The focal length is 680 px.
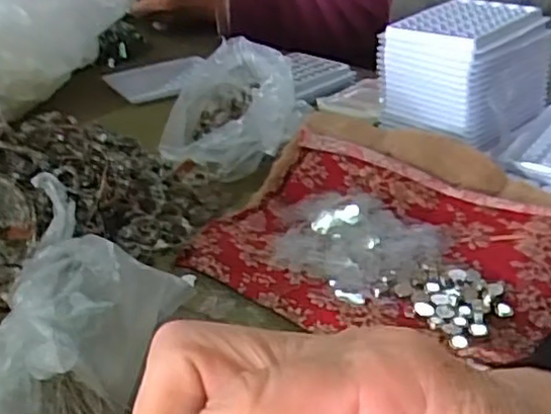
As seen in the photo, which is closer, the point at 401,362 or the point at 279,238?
the point at 401,362

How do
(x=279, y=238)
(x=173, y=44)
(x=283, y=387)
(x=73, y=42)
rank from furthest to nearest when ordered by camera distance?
(x=173, y=44)
(x=73, y=42)
(x=279, y=238)
(x=283, y=387)

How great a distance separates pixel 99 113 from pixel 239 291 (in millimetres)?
381

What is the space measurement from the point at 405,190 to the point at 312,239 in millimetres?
90

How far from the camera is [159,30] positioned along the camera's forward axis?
1011 mm

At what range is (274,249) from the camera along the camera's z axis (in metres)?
0.465

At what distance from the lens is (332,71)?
2.504 ft

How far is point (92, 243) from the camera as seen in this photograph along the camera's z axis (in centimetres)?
36.3

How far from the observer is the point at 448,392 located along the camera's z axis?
0.165 metres

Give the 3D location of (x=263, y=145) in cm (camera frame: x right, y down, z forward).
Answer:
(-1.0, -4.8, 52.5)

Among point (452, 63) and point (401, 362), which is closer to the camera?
point (401, 362)

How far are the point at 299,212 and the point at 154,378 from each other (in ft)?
1.104

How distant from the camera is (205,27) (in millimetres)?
999

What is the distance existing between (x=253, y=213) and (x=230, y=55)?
18.7 centimetres

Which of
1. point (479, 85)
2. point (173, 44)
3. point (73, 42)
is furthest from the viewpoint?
point (173, 44)

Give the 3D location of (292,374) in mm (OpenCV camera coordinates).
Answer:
(4, 40, 161)

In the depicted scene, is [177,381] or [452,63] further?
[452,63]

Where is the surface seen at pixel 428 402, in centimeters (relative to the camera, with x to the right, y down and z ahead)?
(3.7, 4.7, 16.3)

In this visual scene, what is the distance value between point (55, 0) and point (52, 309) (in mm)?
443

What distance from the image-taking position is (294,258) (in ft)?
1.475

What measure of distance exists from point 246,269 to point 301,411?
295 mm

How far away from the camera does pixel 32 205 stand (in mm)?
452

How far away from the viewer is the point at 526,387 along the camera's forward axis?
0.200 meters
